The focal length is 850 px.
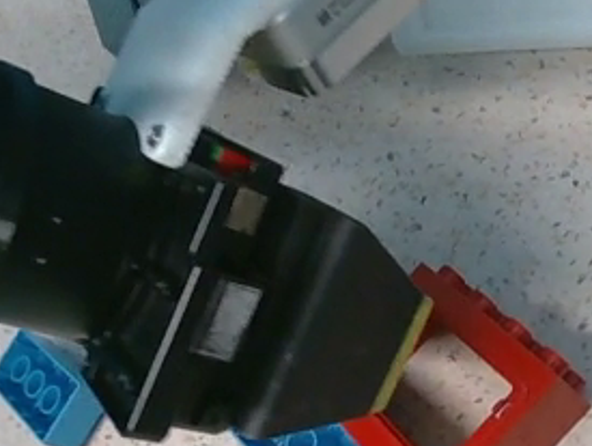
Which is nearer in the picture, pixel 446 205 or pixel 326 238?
pixel 326 238

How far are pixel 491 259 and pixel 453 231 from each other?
21 mm

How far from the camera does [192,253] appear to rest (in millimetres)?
177

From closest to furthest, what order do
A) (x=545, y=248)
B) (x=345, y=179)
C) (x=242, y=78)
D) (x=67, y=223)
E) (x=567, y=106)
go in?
1. (x=67, y=223)
2. (x=545, y=248)
3. (x=567, y=106)
4. (x=345, y=179)
5. (x=242, y=78)

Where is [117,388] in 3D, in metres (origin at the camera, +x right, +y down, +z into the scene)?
(-0.041, 0.038, 0.190)

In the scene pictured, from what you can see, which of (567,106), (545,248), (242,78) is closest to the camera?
(545,248)

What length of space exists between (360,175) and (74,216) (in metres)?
0.192

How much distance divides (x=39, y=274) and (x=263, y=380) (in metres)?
0.058

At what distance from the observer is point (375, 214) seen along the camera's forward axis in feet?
1.126

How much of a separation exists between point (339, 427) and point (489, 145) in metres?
0.124

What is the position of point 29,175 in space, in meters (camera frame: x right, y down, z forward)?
(-0.055, -0.010, 0.175)

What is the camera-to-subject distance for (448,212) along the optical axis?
32.3 centimetres

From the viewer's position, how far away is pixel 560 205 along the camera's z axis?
0.973 ft

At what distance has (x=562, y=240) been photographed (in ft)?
0.950

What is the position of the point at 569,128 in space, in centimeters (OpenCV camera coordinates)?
(9.9, -3.4, 31.0)

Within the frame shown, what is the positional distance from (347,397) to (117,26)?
0.272 meters

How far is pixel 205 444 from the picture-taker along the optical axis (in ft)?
1.109

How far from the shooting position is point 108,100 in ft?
0.688

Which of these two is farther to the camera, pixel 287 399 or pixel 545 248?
pixel 545 248

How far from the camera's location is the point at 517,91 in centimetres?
33.1

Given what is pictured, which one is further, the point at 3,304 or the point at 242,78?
the point at 242,78

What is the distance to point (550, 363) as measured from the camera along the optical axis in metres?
0.241

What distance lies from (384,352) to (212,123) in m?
0.238
